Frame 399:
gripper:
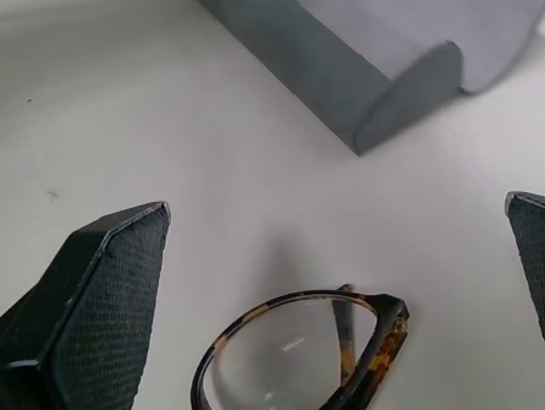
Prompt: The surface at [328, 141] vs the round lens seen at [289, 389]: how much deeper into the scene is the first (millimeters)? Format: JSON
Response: {"estimate_mm": 59}

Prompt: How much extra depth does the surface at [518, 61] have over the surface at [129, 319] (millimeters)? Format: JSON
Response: {"estimate_mm": 134}

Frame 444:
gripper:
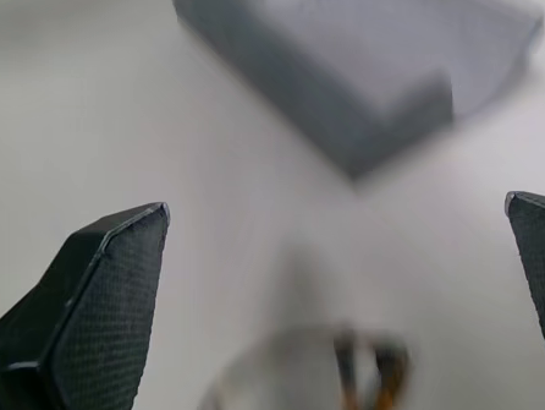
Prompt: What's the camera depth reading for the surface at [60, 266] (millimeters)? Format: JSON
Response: {"estimate_mm": 69}

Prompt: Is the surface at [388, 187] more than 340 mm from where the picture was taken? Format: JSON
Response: {"estimate": false}

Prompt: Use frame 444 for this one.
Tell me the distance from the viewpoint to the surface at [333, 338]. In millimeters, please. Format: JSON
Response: {"estimate_mm": 149}

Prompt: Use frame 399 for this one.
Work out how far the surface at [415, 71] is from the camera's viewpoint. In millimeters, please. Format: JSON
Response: {"estimate_mm": 180}

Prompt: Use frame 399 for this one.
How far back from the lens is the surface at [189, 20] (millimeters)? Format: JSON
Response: {"estimate_mm": 245}

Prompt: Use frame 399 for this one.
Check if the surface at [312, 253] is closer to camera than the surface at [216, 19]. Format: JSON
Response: {"estimate": true}

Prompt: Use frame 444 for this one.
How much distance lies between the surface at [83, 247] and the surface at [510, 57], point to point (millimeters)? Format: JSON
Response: {"estimate_mm": 246}

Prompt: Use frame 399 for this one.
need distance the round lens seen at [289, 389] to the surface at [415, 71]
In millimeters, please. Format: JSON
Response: {"estimate_mm": 122}

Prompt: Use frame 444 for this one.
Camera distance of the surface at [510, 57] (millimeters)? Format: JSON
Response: {"estimate_mm": 245}

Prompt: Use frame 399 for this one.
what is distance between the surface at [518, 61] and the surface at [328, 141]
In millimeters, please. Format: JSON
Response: {"estimate_mm": 102}

